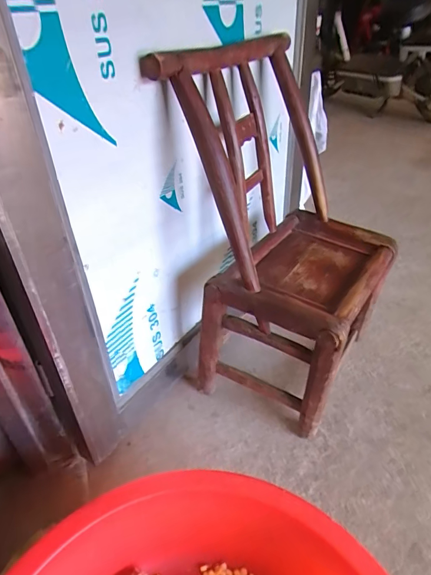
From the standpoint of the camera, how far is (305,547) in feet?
1.731

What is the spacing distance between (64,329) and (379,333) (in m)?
0.755

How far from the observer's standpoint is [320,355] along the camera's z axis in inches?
24.32

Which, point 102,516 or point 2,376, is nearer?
point 102,516

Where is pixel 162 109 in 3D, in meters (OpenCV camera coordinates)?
(-0.080, -0.270, 0.588)

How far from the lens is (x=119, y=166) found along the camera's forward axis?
550mm

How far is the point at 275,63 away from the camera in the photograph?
765mm

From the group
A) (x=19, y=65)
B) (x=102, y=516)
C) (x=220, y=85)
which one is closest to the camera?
(x=19, y=65)

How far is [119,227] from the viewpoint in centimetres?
59.7

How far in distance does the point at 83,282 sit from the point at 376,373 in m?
0.672

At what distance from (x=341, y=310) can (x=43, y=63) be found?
538 millimetres

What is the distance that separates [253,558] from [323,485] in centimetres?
18.6

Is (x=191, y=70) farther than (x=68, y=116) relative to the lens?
Yes

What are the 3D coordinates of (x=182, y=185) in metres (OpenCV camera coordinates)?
(-0.059, -0.179, 0.682)

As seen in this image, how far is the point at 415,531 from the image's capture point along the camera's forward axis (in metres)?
0.624

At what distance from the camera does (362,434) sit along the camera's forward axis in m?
0.762

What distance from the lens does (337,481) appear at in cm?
68.9

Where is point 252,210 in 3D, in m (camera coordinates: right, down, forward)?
(0.092, -0.188, 0.947)

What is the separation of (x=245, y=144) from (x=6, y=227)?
1.516 feet

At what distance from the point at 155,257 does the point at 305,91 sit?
2.249 feet

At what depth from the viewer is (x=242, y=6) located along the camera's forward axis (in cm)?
69.2

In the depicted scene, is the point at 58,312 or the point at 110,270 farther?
the point at 110,270

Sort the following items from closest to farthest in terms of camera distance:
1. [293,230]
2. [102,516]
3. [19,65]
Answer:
1. [19,65]
2. [102,516]
3. [293,230]
